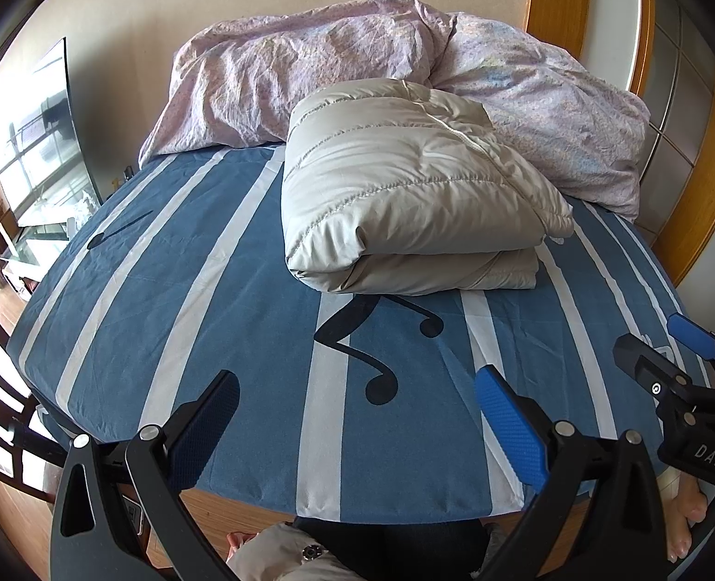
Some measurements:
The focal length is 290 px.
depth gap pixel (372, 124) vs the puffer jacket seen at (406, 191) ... 5.3 cm.
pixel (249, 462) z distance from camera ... 15.2 cm.
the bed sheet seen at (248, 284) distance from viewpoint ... 25.1 cm.
